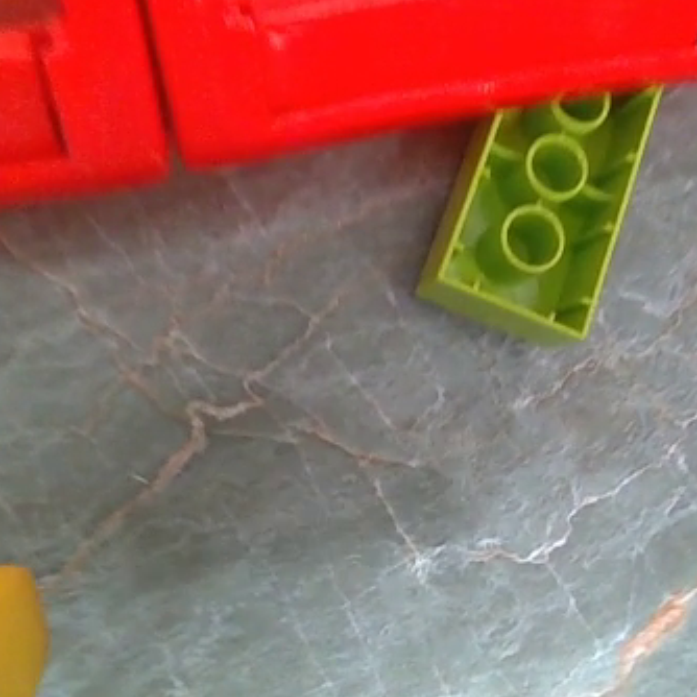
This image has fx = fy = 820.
To line up with the red tray near x=332, y=13, the gripper must shift left.
The side of the gripper that the green lego near x=516, y=263 is on is the right.
The green lego near x=516, y=263 lies ahead of the gripper tips, along the gripper axis, by 8 centimetres.
The forward distance from the fingertips along the gripper's axis to the red tray near x=332, y=13 is 7 centimetres.
